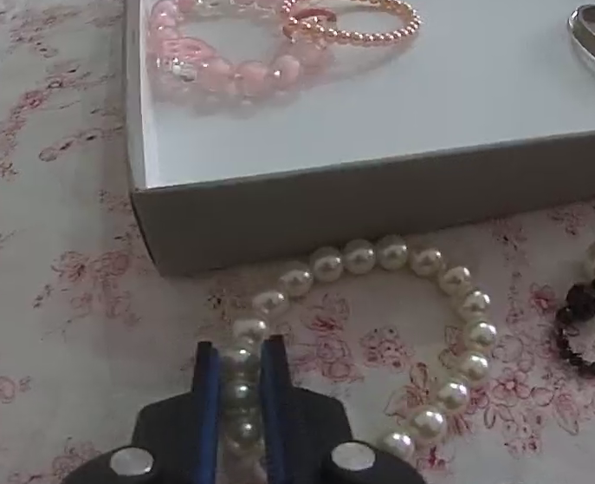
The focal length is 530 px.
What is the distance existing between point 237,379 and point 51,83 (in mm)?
161

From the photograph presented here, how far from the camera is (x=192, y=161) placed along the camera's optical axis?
0.172m

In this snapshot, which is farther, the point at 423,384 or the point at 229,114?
the point at 229,114

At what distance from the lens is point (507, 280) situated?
0.483 ft

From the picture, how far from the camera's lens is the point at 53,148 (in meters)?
0.182

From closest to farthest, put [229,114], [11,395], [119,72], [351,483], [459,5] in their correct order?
1. [351,483]
2. [11,395]
3. [229,114]
4. [119,72]
5. [459,5]

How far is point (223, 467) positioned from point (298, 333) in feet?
0.132

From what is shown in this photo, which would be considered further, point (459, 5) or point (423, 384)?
point (459, 5)

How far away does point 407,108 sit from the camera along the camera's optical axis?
0.627 ft

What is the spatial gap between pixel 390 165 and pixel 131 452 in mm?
86

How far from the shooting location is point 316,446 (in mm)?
85

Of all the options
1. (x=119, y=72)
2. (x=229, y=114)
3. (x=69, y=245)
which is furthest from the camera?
(x=119, y=72)

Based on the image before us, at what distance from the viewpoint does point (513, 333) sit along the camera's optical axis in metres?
0.137

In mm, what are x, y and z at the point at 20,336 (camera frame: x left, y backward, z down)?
(78, -134, 27)

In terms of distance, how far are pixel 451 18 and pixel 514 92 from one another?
0.194 ft

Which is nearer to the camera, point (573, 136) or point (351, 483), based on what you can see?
point (351, 483)

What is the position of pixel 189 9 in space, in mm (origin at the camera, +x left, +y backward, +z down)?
(49, -227, -108)

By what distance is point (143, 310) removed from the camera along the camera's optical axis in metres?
0.141

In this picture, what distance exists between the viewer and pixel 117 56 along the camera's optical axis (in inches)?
8.57

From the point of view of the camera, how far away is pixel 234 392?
0.121 m

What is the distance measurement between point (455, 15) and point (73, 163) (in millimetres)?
189

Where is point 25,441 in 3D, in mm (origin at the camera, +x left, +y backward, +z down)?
(68, -116, 52)

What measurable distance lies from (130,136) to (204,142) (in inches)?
1.71
